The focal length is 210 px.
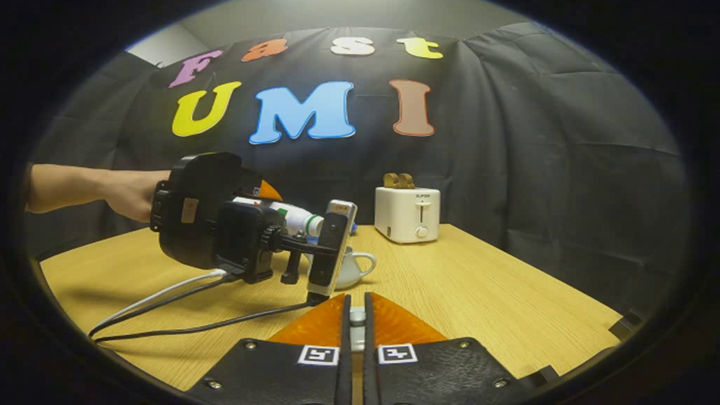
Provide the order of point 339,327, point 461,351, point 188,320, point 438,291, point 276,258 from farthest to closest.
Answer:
1. point 276,258
2. point 438,291
3. point 188,320
4. point 339,327
5. point 461,351

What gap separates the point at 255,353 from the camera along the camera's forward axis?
0.051 metres

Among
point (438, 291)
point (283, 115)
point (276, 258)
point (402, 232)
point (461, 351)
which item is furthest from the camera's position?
point (283, 115)

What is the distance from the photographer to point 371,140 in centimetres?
65.9

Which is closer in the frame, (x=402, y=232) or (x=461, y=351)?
(x=461, y=351)

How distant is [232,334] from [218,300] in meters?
0.087

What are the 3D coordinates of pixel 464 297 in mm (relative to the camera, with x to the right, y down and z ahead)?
(153, 144, 241)

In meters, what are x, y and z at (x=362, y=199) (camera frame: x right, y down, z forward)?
(0.007, -0.012, 0.689)

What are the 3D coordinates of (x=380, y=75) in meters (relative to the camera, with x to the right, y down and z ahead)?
(0.089, -0.532, 0.621)

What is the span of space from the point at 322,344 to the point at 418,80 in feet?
2.817

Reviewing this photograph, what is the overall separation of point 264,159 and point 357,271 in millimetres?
536

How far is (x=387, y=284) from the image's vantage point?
300 mm

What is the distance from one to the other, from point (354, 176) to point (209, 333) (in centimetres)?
61.1

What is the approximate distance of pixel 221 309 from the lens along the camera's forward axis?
0.190 meters

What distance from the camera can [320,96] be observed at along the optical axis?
24.35 inches

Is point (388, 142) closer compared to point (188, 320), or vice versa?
point (188, 320)

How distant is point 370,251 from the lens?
455 mm

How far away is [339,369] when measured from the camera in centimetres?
5.1

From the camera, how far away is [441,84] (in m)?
0.632

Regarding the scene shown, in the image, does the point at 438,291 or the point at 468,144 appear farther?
the point at 468,144

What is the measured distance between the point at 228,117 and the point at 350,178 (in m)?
0.533

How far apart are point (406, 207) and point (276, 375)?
0.478 meters

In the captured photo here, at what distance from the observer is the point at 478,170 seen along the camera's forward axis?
0.651 metres
